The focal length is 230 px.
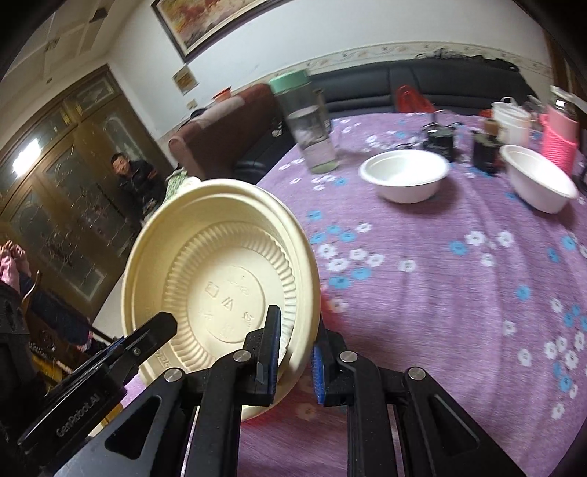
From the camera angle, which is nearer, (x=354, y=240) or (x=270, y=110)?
(x=354, y=240)

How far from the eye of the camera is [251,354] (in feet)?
0.259

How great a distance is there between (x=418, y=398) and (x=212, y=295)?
5.64 inches

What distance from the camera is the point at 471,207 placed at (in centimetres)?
23.0

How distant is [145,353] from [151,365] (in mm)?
30

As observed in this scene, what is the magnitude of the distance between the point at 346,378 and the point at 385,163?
0.340 metres

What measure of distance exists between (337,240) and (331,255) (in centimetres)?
2.6

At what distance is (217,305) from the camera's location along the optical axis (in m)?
0.153

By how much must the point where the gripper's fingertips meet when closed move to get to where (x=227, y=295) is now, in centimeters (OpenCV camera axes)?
(-4.5, -0.7, 2.3)

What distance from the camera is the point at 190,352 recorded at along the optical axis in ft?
0.478

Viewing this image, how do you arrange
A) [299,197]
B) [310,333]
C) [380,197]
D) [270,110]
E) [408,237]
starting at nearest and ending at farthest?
[310,333] < [408,237] < [380,197] < [299,197] < [270,110]

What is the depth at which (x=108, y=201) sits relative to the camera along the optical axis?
7.024 feet

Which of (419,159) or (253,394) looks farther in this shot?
(419,159)

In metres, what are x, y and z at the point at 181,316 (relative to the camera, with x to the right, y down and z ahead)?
(-0.086, 0.050, 0.158)

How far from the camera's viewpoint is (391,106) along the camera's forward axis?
1042 millimetres

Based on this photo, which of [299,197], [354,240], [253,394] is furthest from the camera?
[299,197]

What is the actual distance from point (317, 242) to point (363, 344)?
154 millimetres

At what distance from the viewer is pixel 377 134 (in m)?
0.445

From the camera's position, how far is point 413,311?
0.635ft

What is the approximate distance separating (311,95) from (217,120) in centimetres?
111.2

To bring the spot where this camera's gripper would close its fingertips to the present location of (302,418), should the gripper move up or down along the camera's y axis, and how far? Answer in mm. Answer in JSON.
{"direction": "down", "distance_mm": 115}

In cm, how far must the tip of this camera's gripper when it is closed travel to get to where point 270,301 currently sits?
1.9

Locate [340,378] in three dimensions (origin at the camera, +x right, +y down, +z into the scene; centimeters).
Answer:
(1.8, 4.5, 7.0)

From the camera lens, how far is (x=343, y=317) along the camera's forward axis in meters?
0.221

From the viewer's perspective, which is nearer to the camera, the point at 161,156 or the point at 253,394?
the point at 253,394

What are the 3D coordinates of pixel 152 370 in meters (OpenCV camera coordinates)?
(-0.096, 0.082, 0.120)

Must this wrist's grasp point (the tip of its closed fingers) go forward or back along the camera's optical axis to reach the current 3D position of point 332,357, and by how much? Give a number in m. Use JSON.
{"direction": "back", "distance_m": 0.051}
